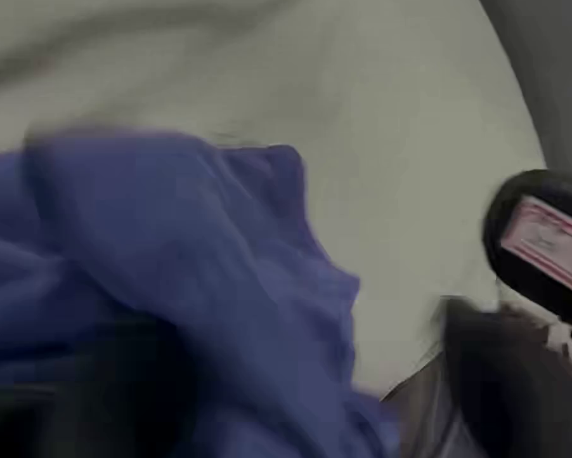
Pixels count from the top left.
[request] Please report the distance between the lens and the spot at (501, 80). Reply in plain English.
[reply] It's about 558 millimetres away.
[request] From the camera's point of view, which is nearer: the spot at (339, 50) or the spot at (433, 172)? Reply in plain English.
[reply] Should be the spot at (339, 50).
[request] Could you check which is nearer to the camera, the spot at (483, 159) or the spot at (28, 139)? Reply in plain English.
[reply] The spot at (28, 139), I think.
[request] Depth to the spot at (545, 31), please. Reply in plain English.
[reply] It's roughly 572 millimetres from the lens.
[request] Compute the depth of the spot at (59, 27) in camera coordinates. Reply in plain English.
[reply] Looks like 126 millimetres.
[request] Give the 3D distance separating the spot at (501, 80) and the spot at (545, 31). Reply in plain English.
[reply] Somewhere around 222 millimetres.
